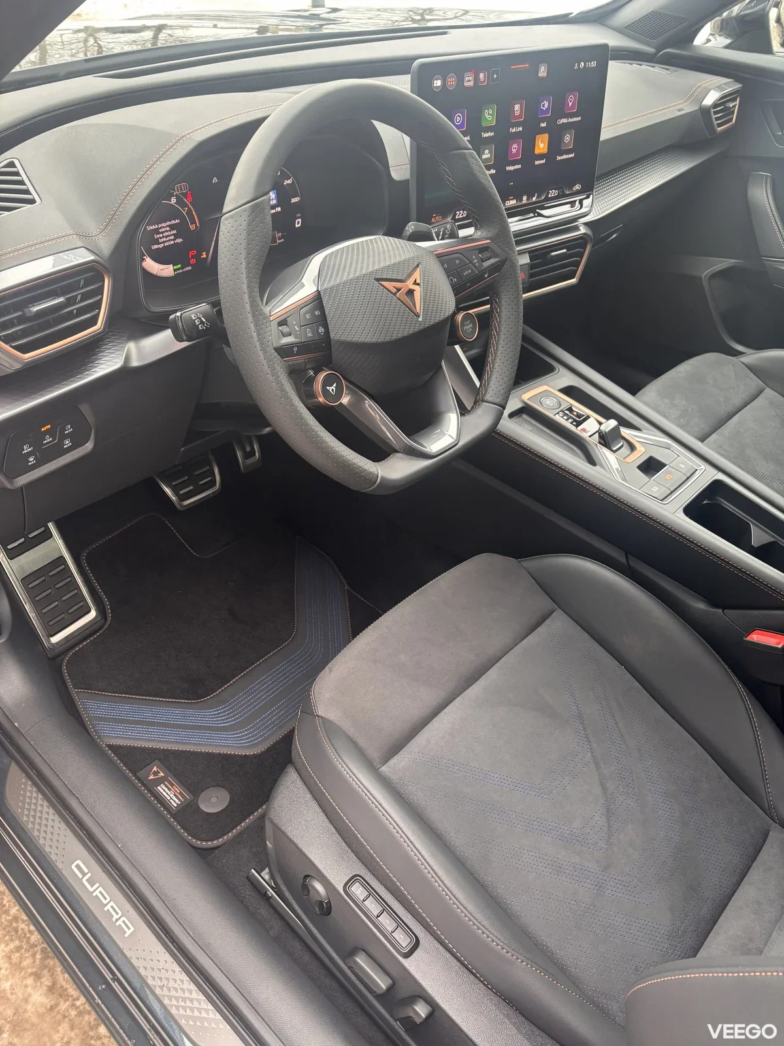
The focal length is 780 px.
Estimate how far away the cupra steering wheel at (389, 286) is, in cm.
75.1
